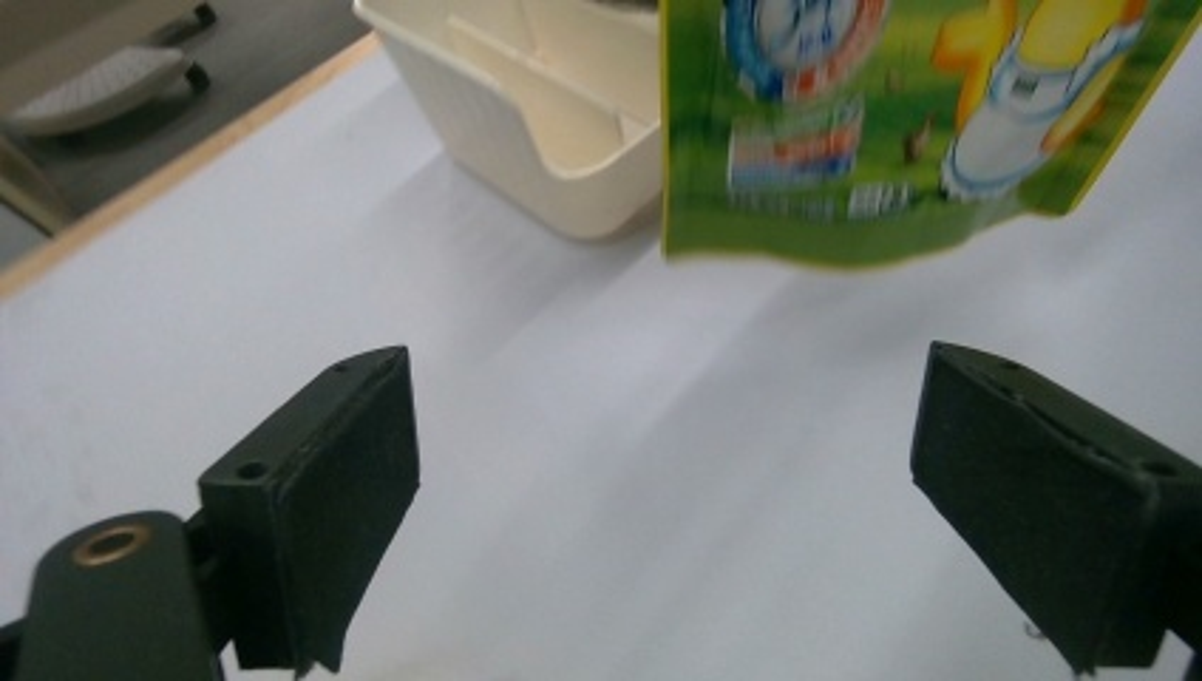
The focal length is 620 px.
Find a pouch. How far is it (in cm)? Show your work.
Pixel: (908, 129)
Edge pixels: (667, 134), (1124, 134)
Size in pixels = 1124 − 667 = 457 px
Real size ≈ 13.5 cm
Depth = focal length × real size ÷ size in pixels = 620 × 13.5 ÷ 457 = 18.3 cm
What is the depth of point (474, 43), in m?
0.298
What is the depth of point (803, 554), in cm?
20.4
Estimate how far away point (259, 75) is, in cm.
157.8
